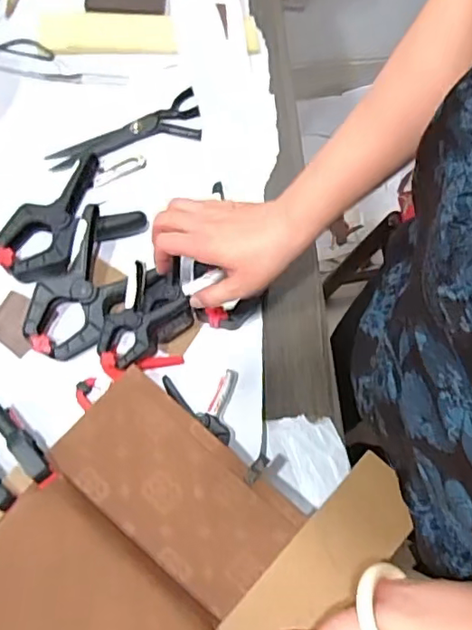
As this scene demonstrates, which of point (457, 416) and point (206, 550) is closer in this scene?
point (457, 416)

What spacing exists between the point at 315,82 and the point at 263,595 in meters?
1.590

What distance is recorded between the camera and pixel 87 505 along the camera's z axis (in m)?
0.507

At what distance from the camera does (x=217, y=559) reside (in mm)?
505

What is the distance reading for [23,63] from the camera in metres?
0.752

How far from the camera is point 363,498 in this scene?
20.76 inches

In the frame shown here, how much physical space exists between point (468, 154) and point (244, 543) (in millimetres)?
410

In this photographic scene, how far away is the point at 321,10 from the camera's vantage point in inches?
59.80

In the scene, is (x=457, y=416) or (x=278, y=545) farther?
(x=278, y=545)

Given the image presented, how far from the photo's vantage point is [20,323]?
63.1cm

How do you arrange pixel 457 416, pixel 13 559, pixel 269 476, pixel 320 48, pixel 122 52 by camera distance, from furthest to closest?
pixel 320 48
pixel 122 52
pixel 269 476
pixel 13 559
pixel 457 416

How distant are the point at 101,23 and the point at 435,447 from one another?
0.689 m

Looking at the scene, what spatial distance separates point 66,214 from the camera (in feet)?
2.120

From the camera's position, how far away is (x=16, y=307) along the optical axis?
636 millimetres

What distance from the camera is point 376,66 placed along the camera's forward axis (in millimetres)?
1747

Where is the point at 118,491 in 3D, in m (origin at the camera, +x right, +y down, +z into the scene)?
(-0.116, 0.177, 0.524)

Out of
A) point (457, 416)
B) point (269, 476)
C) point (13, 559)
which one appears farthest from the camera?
point (269, 476)

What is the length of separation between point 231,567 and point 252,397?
19.6 cm

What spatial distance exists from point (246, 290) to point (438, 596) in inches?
11.78

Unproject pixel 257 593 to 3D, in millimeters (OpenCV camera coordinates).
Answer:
(19, 261, 489)

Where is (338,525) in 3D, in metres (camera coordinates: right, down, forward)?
(0.099, 0.206, 0.517)

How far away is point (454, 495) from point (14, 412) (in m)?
0.468

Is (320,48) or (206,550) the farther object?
(320,48)
